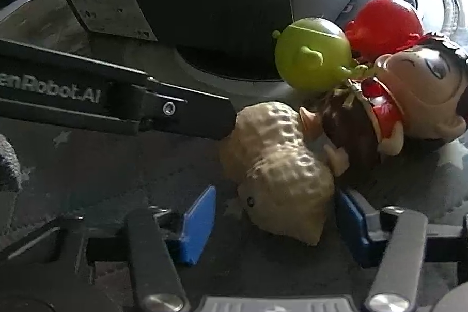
In this photo, the way the box at pixel 224,0 must go, left or right, to reach the doll at pixel 420,98 is right.
The displacement taking the peanut toy at pixel 281,170 to the doll at pixel 420,98, expressed in the camera's left/right, up/down and forward/back, is 63 millimeters right, 26 millimeters up and 30 millimeters forward.
The answer for where the box at pixel 224,0 is vertically in the image relative to the doll at pixel 420,98 is up.
toward the box at pixel 224,0, the camera-relative depth direction for the doll at pixel 420,98: farther
